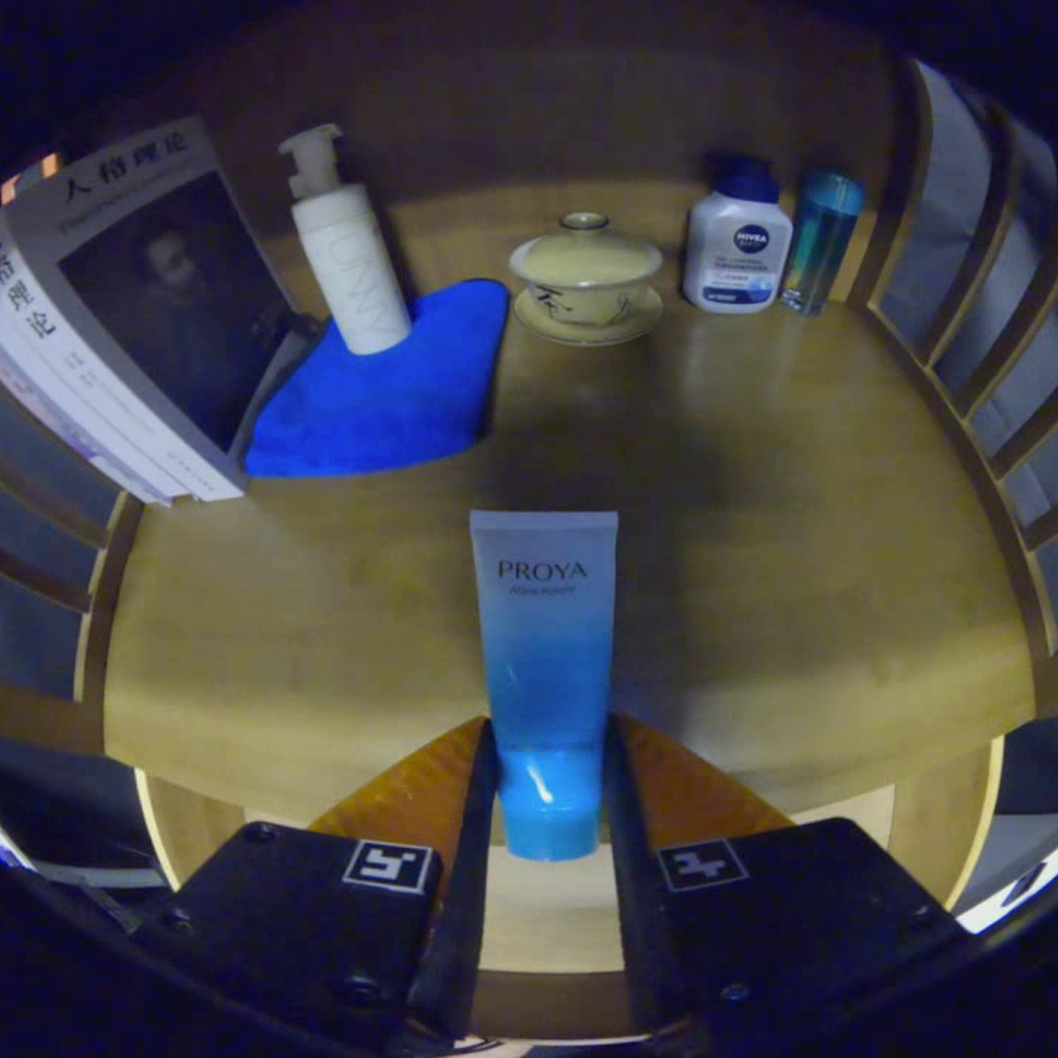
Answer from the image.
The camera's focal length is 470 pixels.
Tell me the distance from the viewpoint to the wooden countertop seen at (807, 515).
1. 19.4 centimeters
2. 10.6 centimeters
1.

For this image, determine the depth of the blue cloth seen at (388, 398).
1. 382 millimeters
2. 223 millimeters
2.

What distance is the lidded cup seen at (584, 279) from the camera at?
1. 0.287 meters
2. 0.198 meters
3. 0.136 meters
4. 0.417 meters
2.

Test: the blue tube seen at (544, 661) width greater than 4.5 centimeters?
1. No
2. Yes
1.

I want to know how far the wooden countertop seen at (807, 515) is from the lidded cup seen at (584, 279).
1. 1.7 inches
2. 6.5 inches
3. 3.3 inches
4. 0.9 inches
2.

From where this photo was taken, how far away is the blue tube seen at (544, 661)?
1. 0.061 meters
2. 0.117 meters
2.

